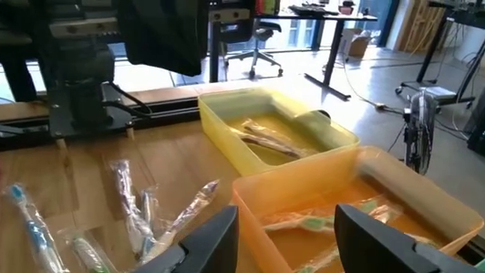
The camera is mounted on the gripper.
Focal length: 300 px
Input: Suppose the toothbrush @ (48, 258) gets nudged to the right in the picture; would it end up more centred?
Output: yes
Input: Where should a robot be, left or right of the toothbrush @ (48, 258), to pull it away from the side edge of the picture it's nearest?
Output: right
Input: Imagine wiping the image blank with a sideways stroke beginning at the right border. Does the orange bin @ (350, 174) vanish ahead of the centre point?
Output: yes
